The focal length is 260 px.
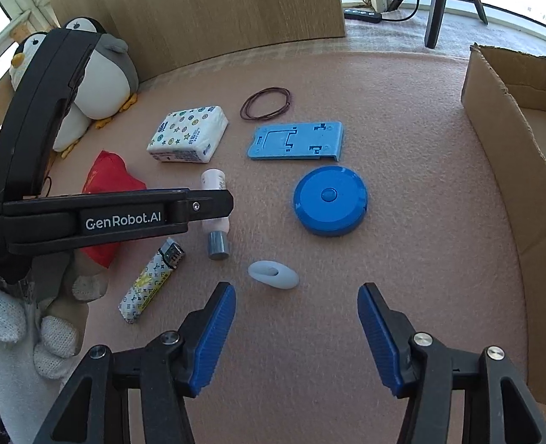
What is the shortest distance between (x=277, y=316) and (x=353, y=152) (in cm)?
13.2

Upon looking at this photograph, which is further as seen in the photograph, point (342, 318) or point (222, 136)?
point (222, 136)

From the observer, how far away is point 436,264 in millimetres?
137

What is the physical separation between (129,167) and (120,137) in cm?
9.6

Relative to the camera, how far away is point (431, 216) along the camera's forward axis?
0.491 ft

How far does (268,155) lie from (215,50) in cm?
26.5

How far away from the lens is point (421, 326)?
12.5cm

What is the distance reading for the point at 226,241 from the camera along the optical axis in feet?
0.60

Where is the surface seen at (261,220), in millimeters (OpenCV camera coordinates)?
(-8, -1, 190)

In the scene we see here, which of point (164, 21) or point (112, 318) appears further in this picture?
point (164, 21)

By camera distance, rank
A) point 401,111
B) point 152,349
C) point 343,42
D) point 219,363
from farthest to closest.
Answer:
point 343,42, point 401,111, point 219,363, point 152,349

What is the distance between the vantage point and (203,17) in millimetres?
289

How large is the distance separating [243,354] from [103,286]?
97 millimetres

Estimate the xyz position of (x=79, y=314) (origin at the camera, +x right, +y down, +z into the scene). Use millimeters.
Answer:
(-109, 51, 109)

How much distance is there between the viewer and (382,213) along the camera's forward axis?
162 millimetres

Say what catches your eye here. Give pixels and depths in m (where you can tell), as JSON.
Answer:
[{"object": "blue round case", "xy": [331, 199], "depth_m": 0.164}, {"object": "cardboard box", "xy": [517, 163]}, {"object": "blue plastic stand", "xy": [295, 141], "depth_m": 0.204}]

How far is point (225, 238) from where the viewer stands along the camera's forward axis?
0.18 metres

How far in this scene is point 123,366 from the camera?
66 millimetres
